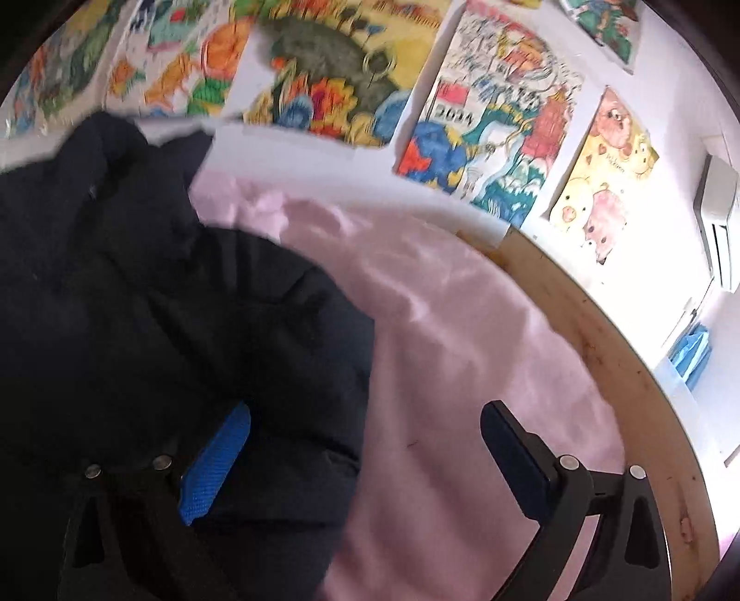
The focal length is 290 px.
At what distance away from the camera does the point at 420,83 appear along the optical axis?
0.293 meters

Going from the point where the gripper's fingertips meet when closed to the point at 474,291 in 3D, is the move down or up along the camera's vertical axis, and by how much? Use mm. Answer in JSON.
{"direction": "up", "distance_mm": 62}

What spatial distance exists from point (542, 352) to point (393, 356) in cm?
11.6

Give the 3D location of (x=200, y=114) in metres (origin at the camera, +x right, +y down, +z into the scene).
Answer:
(-0.245, -0.306, 0.283)

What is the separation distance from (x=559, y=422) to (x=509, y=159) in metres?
0.416

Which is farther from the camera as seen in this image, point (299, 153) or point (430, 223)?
point (430, 223)

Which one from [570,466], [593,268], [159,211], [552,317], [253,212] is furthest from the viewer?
[593,268]

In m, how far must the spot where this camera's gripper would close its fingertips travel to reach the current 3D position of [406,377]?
0.040

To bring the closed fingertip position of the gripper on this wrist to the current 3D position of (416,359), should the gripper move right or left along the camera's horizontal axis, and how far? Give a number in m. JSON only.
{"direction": "right", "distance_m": 0.029}

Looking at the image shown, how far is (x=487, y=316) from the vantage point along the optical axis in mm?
201

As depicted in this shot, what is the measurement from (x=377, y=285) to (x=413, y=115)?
300mm

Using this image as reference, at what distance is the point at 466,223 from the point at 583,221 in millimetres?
282

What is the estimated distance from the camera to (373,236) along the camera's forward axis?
0.292m

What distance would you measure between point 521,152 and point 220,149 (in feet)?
1.564

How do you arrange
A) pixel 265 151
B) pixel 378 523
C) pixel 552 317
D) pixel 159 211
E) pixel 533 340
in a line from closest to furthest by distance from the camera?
pixel 378 523 < pixel 159 211 < pixel 533 340 < pixel 552 317 < pixel 265 151

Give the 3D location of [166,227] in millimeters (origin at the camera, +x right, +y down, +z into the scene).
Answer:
(-135, -64, 150)

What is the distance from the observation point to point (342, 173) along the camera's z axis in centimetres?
38.1

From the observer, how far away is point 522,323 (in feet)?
0.659

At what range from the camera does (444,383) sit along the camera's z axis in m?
0.157

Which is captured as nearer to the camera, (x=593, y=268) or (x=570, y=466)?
(x=570, y=466)

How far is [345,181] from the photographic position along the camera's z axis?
0.389 meters

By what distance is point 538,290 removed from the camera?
330 mm

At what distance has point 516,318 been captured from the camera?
205 mm

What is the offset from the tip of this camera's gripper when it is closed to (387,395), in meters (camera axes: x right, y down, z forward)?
(0.011, 0.005, 0.026)

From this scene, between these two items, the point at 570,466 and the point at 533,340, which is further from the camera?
the point at 533,340

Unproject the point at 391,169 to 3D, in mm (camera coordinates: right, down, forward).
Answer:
(37, -228, 382)

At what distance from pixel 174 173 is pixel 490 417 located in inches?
9.83
